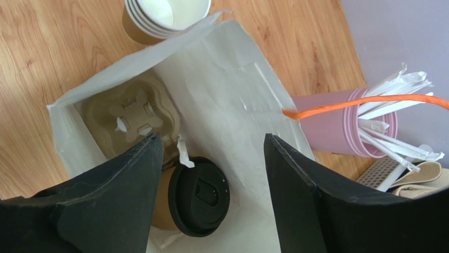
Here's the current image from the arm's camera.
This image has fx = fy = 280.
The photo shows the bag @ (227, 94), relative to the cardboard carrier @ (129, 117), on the right.
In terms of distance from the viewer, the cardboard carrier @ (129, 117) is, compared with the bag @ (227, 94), farther.
